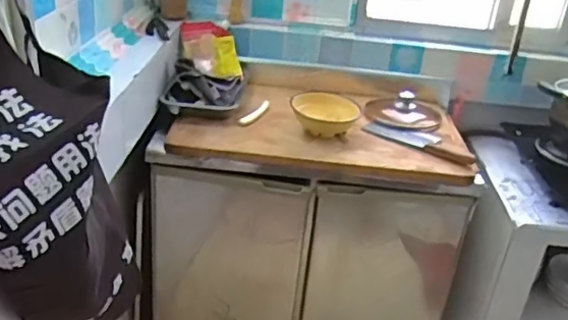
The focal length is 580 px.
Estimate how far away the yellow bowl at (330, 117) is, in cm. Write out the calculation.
Edge pixels: (289, 103), (360, 115)
Real size ≈ 18.4 cm
Apparent size = √((360 - 289)² + (115 - 103)²) = 72 px
Distance = focal length × real size / apparent size = 580 × 18.4 / 72 = 148.2 cm
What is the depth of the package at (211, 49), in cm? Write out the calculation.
Edge pixels: (181, 50), (236, 50)
Real size ≈ 15.8 cm
Apparent size = 236 - 181 = 55 px
Distance = focal length × real size / apparent size = 580 × 15.8 / 55 = 166.6 cm
